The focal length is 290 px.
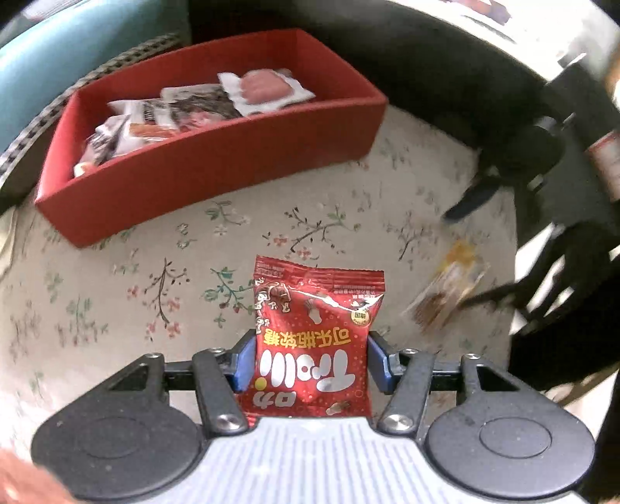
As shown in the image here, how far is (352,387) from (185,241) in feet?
0.54

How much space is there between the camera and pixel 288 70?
0.914 feet

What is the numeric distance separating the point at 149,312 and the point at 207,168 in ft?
0.38

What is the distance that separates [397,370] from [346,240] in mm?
147

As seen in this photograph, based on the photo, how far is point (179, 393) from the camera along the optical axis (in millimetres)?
164

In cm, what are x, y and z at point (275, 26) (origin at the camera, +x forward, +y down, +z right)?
(28.0, -32.1, -4.8)

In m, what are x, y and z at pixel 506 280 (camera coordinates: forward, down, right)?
(0.240, 0.010, 0.193)

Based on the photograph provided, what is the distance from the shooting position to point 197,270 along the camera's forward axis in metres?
0.20

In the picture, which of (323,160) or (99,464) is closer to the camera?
(99,464)

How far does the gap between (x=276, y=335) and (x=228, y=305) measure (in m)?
0.08

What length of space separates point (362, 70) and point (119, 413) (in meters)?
0.40

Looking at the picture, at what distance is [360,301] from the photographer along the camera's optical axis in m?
0.13

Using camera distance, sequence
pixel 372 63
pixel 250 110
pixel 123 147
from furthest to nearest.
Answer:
pixel 372 63 → pixel 250 110 → pixel 123 147

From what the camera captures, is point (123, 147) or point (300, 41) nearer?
point (123, 147)

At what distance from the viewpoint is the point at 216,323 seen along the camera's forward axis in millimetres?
189

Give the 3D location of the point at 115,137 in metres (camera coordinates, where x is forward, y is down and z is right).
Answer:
(0.187, -0.114, -0.168)

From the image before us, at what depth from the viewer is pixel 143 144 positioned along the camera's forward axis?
193 millimetres

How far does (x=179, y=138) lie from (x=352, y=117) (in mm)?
138

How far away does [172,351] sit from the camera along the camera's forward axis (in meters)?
0.18

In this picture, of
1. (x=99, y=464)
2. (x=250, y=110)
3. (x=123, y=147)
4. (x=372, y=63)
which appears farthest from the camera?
(x=372, y=63)

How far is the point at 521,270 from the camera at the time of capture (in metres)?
0.24

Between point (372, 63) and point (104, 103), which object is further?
point (372, 63)

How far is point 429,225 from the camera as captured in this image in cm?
25.0
